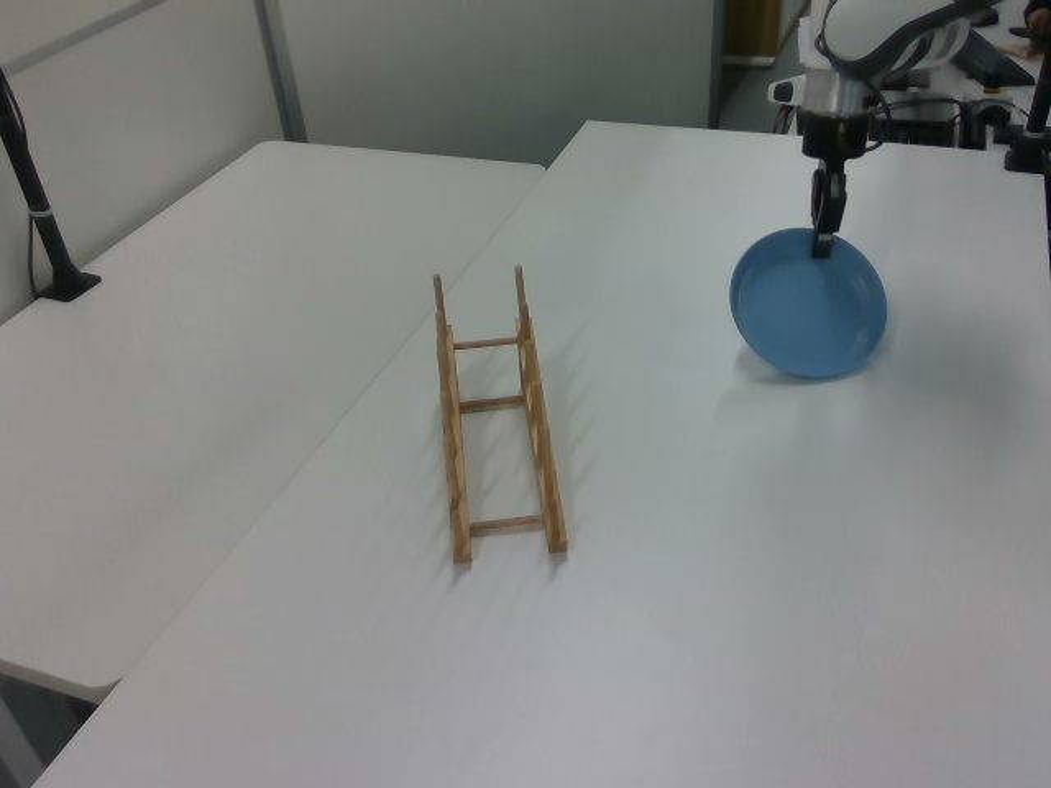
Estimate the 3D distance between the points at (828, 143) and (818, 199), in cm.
7.3
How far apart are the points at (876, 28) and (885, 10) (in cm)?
1.9
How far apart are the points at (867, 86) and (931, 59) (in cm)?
8.7
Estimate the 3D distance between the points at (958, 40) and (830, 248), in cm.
28.0
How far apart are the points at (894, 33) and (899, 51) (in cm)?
2.0
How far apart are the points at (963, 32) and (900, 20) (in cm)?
12.9
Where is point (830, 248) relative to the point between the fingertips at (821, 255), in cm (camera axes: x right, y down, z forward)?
0.4, -0.5, -2.3
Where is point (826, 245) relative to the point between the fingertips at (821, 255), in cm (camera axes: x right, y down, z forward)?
-0.1, -0.9, -2.4
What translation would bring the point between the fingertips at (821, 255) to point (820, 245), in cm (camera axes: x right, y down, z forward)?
-0.9, -0.9, -2.2
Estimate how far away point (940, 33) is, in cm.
105.2
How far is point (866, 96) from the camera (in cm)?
116.3
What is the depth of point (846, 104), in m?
1.16
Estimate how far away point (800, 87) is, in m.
1.20
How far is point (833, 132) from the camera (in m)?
1.19
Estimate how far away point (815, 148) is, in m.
1.20
